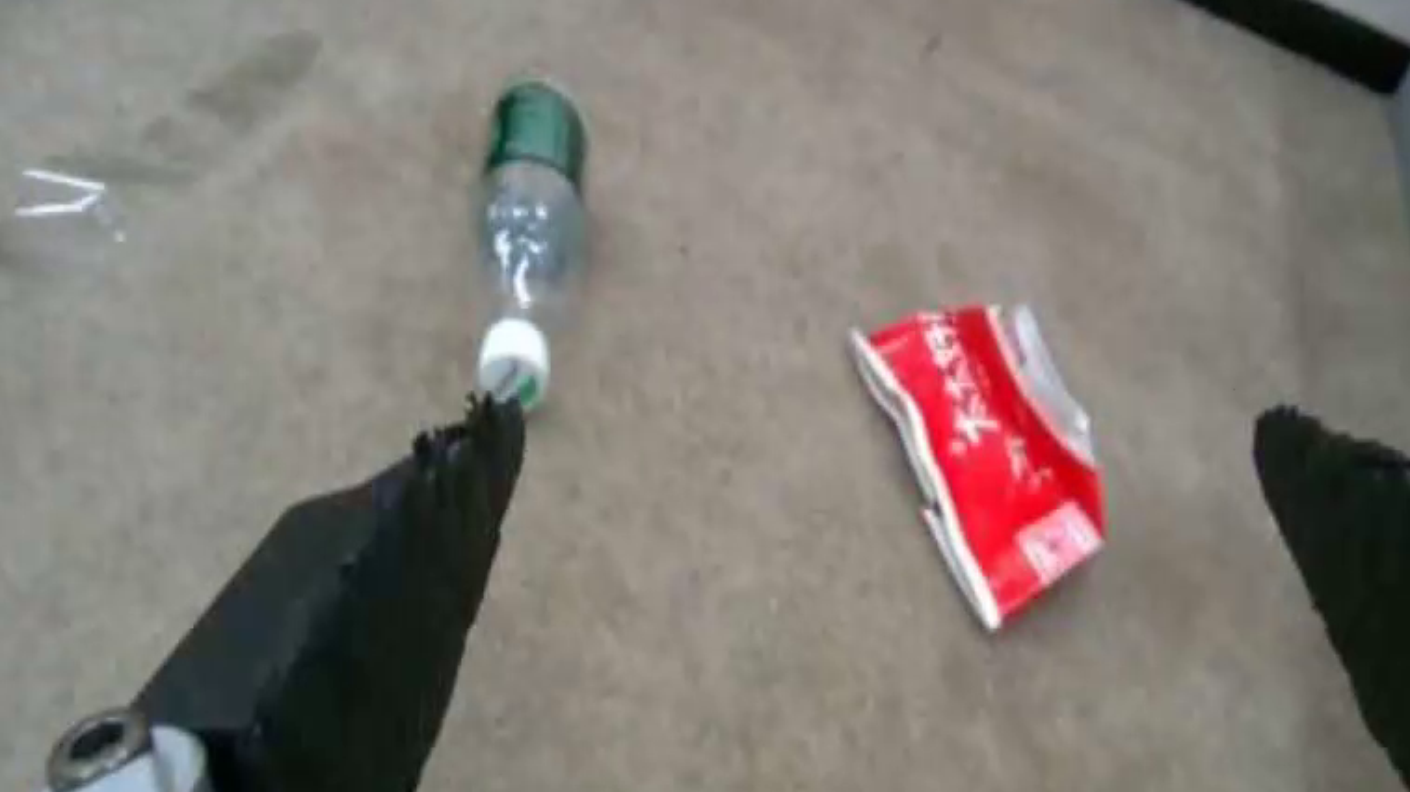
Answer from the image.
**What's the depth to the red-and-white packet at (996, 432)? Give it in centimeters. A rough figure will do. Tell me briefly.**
The estimated depth of the red-and-white packet at (996, 432) from the camera is 48 centimeters.

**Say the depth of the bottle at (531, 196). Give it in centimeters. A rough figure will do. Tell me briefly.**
The bottle at (531, 196) is at a depth of 45 centimeters.

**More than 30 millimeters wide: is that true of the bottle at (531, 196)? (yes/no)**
yes

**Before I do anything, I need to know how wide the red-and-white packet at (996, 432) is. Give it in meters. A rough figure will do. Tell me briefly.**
The true width of the red-and-white packet at (996, 432) is 0.08 meters.

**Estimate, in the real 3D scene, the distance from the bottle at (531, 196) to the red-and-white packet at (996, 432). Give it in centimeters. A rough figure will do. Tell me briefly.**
The distance separating the bottle at (531, 196) and the red-and-white packet at (996, 432) is roughly 26 centimeters.

